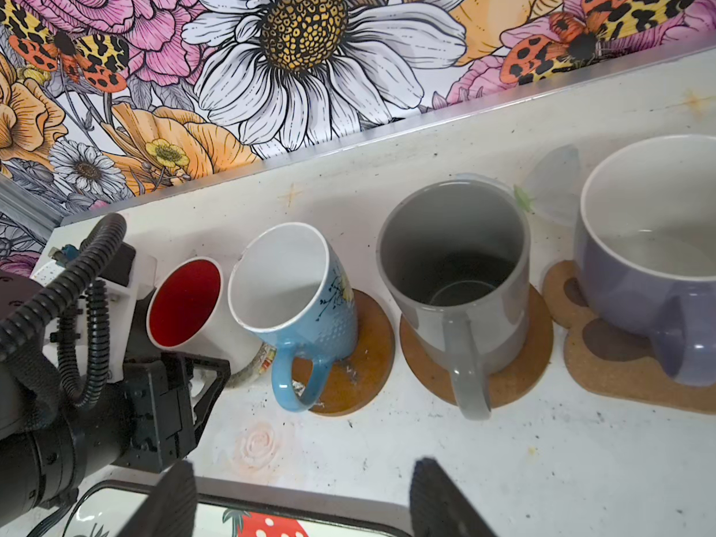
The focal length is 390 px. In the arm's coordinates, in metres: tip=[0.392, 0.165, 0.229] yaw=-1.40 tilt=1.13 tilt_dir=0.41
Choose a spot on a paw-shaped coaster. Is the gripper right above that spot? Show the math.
Paw-shaped coaster: at (611, 366)
Where the gripper would land: (447, 520)
Gap right in the picture ≈ 0.121 m
Gap up in the picture ≈ 0.076 m
Picture right, in the arm's axes = (cos(yaw), sin(yaw)) = (cos(-1.40), sin(-1.40)) = (0.170, -0.985)
Picture up, in the arm's axes = (-sin(yaw), cos(yaw)) = (0.985, 0.170)
Move = gap right × picture right + gap up × picture up = 0.121 × (0.170, -0.985) + 0.076 × (0.985, 0.170) = (0.095, -0.106) m
New position = tip + move = (0.392, 0.165) + (0.095, -0.106) = (0.487, 0.059) m
Distance to move = √(0.095² + (-0.106)²) = 0.142 m
Lined up (within 0.02 m)? 0.142 ≥ 0.02, so no
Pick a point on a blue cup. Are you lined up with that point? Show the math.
Blue cup: at (326, 328)
Where the gripper would land: (447, 520)
Gap right in the picture ≈ -0.047 m
Gap up in the picture ≈ 0.104 m
Picture right, in the arm's axes = (cos(yaw), sin(yaw)) = (cos(-1.40), sin(-1.40)) = (0.170, -0.985)
Picture up, in the arm's axes = (-sin(yaw), cos(yaw)) = (0.985, 0.170)
Move = gap right × picture right + gap up × picture up = -0.047 × (0.170, -0.985) + 0.104 × (0.985, 0.170) = (0.094, 0.064) m
New position = tip + move = (0.392, 0.165) + (0.094, 0.064) = (0.486, 0.229) m
Distance to move = √(0.094² + 0.064²) = 0.114 m
Lined up (within 0.02 m)? 0.114 ≥ 0.02, so no
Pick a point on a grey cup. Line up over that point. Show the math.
Grey cup: at (498, 320)
Where the gripper would land: (447, 520)
Gap right in the picture ≈ 0.060 m
Gap up in the picture ≈ 0.081 m
Picture right, in the arm's axes = (cos(yaw), sin(yaw)) = (cos(-1.40), sin(-1.40)) = (0.170, -0.985)
Picture up, in the arm's axes = (-sin(yaw), cos(yaw)) = (0.985, 0.170)
Move = gap right × picture right + gap up × picture up = 0.060 × (0.170, -0.985) + 0.081 × (0.985, 0.170) = (0.090, -0.045) m
New position = tip + move = (0.392, 0.165) + (0.090, -0.045) = (0.482, 0.120) m
Distance to move = √(0.090² + (-0.045)²) = 0.101 m
Lined up already (within 0.02 m)? 0.101 ≥ 0.02, so no
